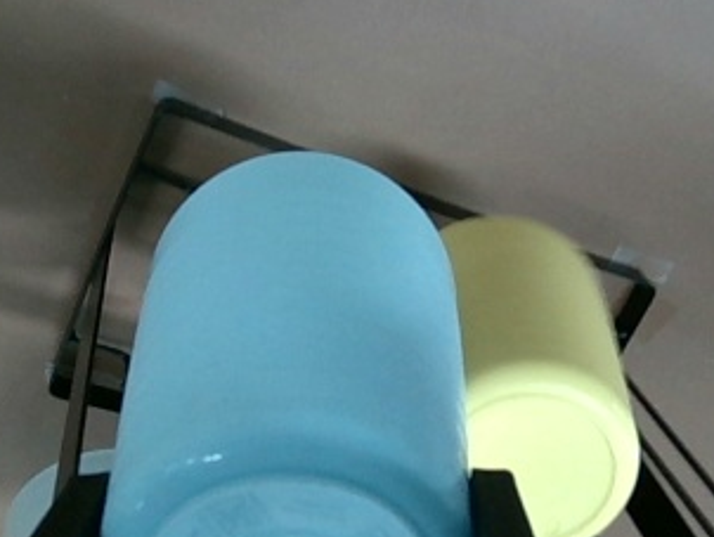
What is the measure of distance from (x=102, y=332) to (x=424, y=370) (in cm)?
25.1

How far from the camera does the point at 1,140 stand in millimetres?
334

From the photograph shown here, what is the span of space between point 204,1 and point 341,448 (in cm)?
23.2

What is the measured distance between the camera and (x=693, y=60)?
1.220 ft

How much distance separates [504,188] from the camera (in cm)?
38.3

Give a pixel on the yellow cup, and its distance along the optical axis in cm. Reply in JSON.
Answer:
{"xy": [544, 382], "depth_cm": 24.1}

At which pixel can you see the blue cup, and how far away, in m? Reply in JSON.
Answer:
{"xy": [282, 464], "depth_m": 0.130}

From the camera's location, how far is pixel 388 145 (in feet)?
1.195

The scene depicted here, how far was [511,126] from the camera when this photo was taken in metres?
0.370

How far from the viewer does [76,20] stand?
318 millimetres

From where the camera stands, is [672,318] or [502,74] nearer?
[502,74]

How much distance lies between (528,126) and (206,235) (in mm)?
221

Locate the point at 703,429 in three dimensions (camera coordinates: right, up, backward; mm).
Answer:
(173, -80, -470)

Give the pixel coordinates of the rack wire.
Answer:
(91,318)

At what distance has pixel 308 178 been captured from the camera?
19.0 centimetres

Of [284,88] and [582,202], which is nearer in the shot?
[284,88]

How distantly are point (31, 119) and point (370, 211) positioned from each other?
0.641 feet

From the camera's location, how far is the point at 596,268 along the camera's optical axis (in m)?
0.411

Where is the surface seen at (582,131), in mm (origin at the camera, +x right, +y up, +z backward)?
(94, 57, -378)

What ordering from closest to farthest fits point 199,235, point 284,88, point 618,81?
point 199,235, point 284,88, point 618,81
